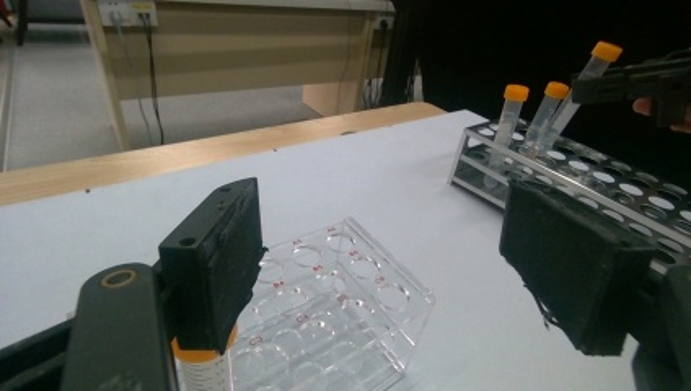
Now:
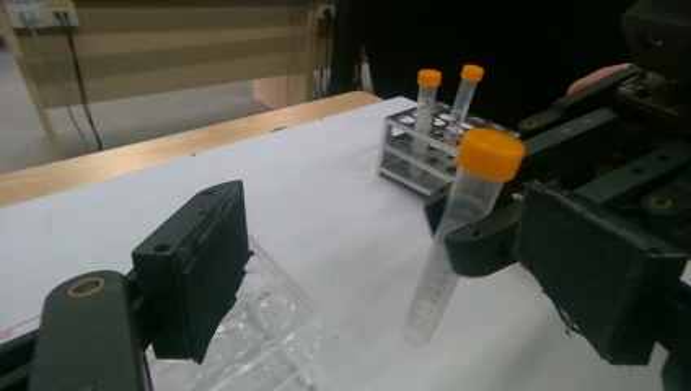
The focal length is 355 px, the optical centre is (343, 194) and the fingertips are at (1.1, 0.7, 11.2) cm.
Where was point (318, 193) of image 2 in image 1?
[393, 196]
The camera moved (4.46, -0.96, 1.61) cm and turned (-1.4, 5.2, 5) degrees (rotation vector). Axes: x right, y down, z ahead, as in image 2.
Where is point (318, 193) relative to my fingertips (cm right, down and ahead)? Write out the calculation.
Same point in image 1: (393, 196)
Lens distortion: small
Corrected for the turn = (393, 196) rotated by (1.4, -5.2, -5) degrees = (360, 184)
Shift in x = 360 - 318 = 42 px
Pixels from centre = 360 - 343 = 17 px
Depth = (focal length * move right - pixels from centre * move ahead) / shift = (355 * 4.46 - 17 * 1.61) / 42 = (1583.3 - 27.37) / 42 = 1555.93 / 42 = 37.0 cm
Right of the camera = (x - centre x) * depth / focal length = (318 - 343) * 37.0 / 355 = -2.6 cm
Down from the camera = (y - centre y) * depth / focal length = (193 - 194) * 37.0 / 355 = -0.1 cm
Offset = (right, down, depth) - fingertips = (-2.6, -0.1, 37.0) - (1.1, 0.7, 11.2) = (-3.7, -0.8, 25.8) cm
Is that point where the fingertips would close? no
